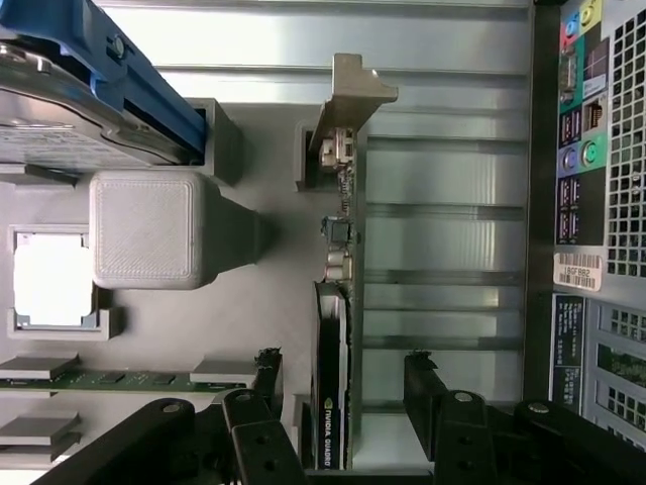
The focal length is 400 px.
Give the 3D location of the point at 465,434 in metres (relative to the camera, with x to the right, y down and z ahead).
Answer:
(0.031, 0.041, 0.085)

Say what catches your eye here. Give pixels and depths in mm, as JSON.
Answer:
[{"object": "gpu", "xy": [331, 405], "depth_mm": 159}, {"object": "grey block", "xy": [146, 228], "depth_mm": 92}]

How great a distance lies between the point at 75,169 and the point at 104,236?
0.153 meters

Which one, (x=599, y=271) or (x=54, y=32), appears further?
(x=599, y=271)

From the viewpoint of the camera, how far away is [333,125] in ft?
0.477

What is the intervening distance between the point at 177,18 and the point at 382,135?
0.142 m

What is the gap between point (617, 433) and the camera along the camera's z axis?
20.1 cm

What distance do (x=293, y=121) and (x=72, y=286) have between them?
0.508 ft

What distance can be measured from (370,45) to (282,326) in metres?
0.175

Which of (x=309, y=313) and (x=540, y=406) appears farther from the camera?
(x=309, y=313)

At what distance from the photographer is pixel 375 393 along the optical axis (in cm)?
24.2

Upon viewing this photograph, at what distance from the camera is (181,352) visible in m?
0.235

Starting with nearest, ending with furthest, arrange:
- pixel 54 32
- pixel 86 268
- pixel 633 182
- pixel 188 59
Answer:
1. pixel 54 32
2. pixel 633 182
3. pixel 86 268
4. pixel 188 59

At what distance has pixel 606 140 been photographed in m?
0.184

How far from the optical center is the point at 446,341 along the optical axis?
240mm

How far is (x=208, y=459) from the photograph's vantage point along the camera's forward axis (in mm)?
92

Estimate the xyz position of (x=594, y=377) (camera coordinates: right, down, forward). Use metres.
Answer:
(0.150, 0.072, 0.217)

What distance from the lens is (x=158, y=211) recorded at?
0.092 m
